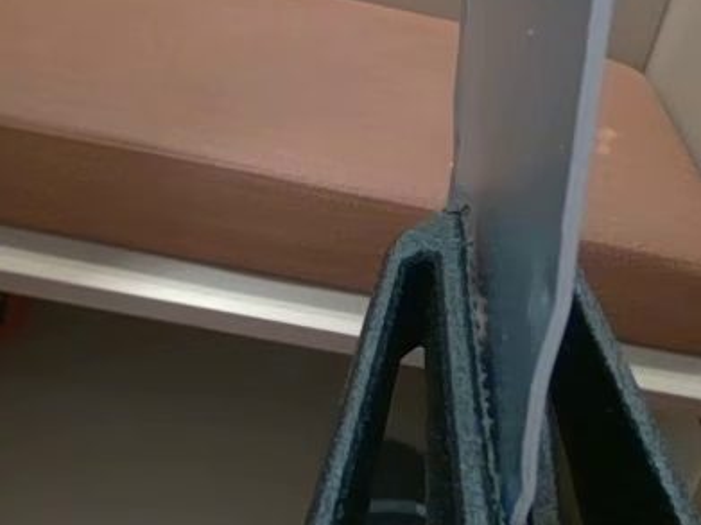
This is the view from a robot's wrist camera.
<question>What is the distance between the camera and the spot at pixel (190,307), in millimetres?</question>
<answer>878</answer>
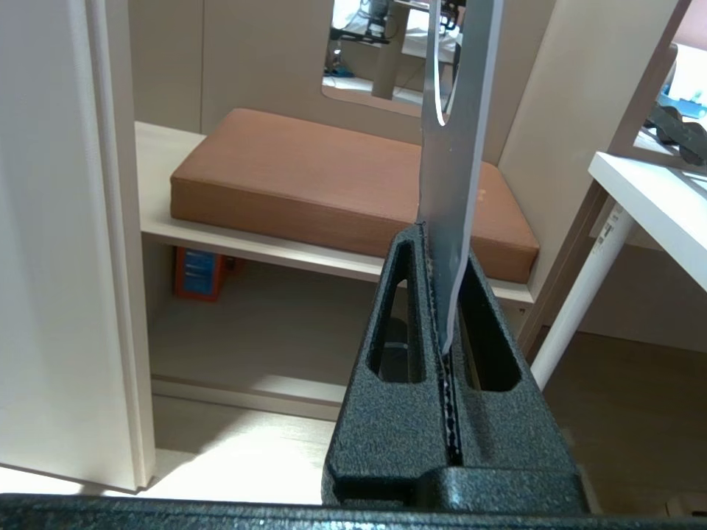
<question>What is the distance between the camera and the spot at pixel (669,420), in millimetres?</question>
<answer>1289</answer>
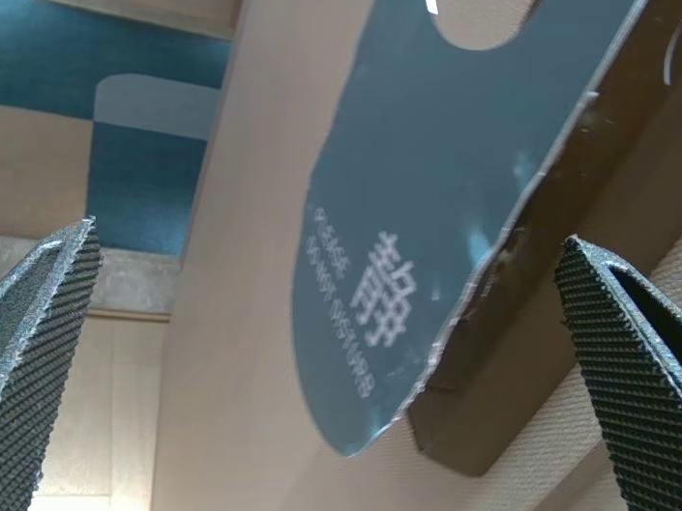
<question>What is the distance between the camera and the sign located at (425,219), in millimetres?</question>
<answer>155</answer>
